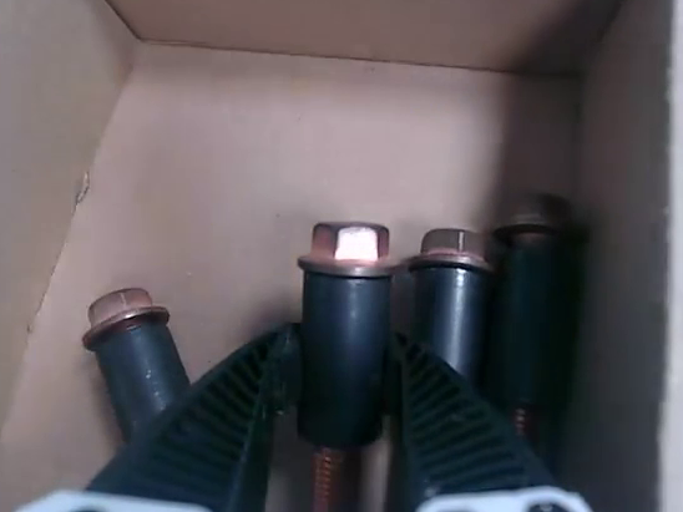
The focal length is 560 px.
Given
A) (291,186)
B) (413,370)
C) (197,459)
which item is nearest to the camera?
(197,459)

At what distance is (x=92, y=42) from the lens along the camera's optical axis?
0.566ft

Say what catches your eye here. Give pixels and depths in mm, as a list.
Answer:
- box (325, 125): 169 mm
- sleeved bolt (344, 293): 116 mm

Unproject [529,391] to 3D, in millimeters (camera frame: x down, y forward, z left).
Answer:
(30, 123, -42)

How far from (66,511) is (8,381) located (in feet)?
0.33

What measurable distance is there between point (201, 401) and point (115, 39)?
0.13 metres

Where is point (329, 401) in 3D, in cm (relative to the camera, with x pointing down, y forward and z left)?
(3.0, 11.7, 0.2)

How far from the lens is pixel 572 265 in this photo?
0.440 ft

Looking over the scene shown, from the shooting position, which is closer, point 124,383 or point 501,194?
point 124,383

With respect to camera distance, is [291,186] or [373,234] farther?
[291,186]

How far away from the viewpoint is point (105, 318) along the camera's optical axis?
0.14 m

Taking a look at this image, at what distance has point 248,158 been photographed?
169mm

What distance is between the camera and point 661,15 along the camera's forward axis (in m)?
0.11

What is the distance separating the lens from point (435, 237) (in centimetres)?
13.6

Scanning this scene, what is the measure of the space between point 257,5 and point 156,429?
12.1cm

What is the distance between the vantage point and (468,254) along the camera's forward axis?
0.433 ft

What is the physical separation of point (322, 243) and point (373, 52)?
0.08m

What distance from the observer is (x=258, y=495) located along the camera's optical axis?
9.7cm
